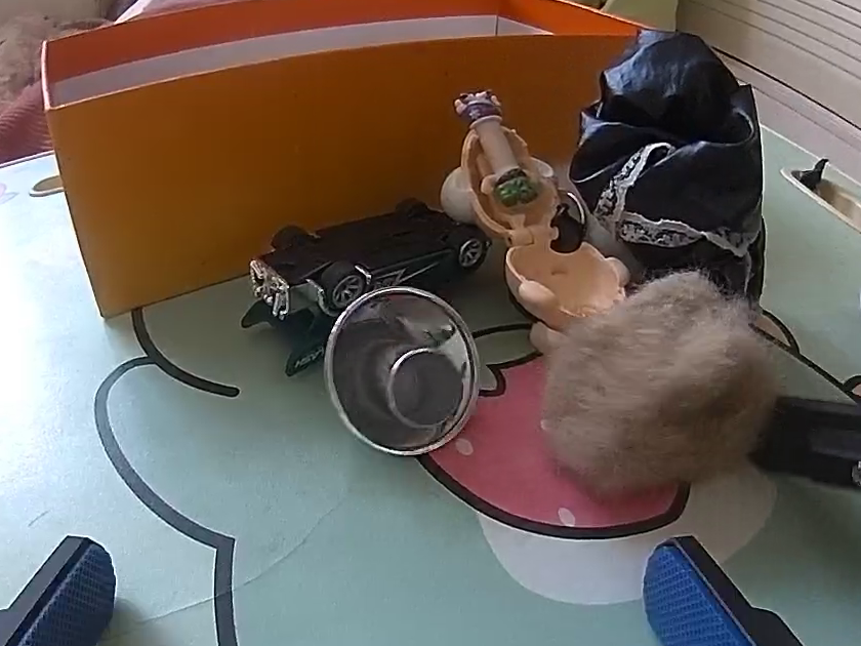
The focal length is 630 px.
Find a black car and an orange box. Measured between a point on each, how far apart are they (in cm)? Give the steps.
Black car: at (308, 276), depth ≈ 15.2 cm
Orange box: at (211, 128), depth ≈ 16.5 cm
Offset in the image plane ≈ 5.4 cm
Depth offset = 16.5 − 15.2 = 1.3 cm
Distance = √(offset in the image plane² + depth offset²) = √(5.4² + 1.3²) = 5.6 cm
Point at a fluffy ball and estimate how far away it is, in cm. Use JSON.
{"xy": [661, 392], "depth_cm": 11.4}
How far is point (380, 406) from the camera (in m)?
0.140
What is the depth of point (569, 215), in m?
0.159
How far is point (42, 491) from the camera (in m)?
0.135
